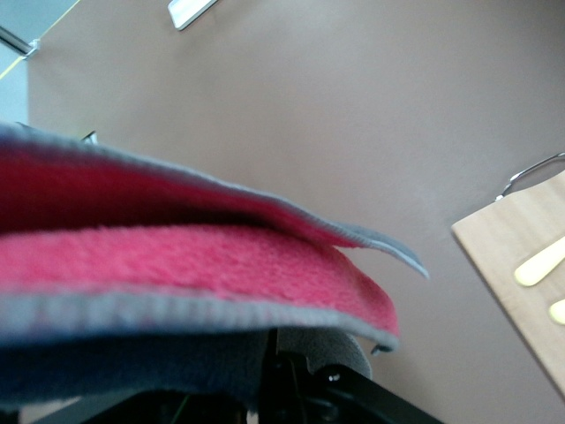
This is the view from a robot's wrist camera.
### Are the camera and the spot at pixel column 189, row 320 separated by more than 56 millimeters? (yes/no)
yes

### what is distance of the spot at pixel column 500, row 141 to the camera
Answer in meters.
0.436 meters

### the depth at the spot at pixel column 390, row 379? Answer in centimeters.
41.5 centimeters

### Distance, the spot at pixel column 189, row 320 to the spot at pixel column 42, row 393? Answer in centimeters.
3.2 centimeters

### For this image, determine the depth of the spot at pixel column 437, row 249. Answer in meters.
0.433 meters

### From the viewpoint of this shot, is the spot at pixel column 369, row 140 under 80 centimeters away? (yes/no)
yes

